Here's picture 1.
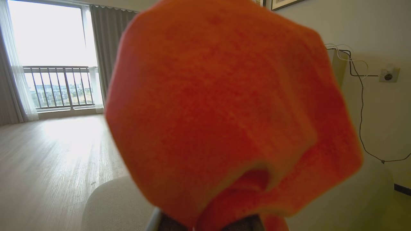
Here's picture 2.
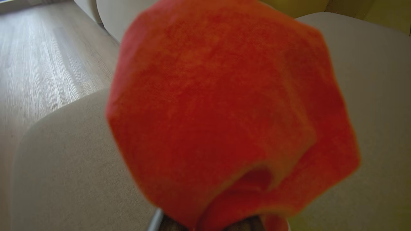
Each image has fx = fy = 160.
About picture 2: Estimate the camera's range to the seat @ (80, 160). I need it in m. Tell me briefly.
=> Approximately 0.2m.
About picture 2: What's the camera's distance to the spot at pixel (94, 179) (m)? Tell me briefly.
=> The depth is 0.2m.
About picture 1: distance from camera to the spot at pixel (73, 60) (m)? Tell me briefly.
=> Maybe 2.8m.
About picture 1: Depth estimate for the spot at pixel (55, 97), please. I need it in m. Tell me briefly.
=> It's 2.8m away.
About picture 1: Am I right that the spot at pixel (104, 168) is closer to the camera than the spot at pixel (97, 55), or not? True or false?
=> true
